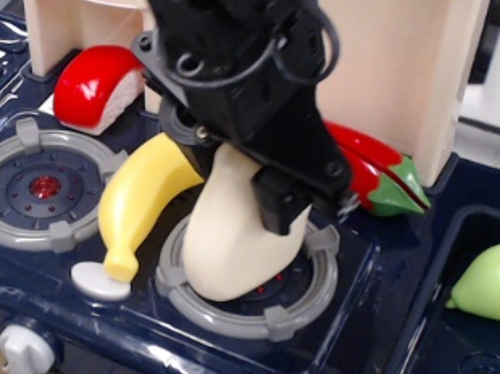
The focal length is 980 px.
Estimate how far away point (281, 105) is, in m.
0.34
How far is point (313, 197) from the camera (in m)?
0.35
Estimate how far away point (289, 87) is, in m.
0.34
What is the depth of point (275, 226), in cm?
39.2
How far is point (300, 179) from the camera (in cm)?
35.1
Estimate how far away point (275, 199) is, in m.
0.35
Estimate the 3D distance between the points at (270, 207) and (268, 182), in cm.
1.9
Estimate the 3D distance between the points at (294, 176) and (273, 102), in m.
0.03
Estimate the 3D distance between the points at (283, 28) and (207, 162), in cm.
9.8
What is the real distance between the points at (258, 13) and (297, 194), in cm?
9.3
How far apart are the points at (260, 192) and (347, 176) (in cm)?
4.2
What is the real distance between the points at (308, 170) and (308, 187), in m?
0.02
